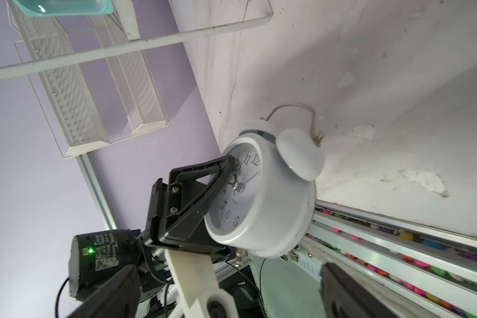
The black motor @ (82, 273) is on the left or the right of the end effector?
Options: left | right
left
How far should you strafe to line up with the white twin-bell clock @ (271, 224)?
Options: 3 centimeters left | 3 centimeters right
3 centimeters right
how far is the hand from the sticker @ (106, 247) at the finger tips
Options: 17 centimeters | 11 centimeters | 7 centimeters
17 centimeters
Distance from the jaw tips to the black motor @ (82, 273) along the approach axis?
Options: 8 centimeters | 5 centimeters
5 centimeters
What is the forward (approach-axis) distance from the jaw tips to the white twin-bell clock @ (271, 224)? Roughly is fine.
3 centimeters
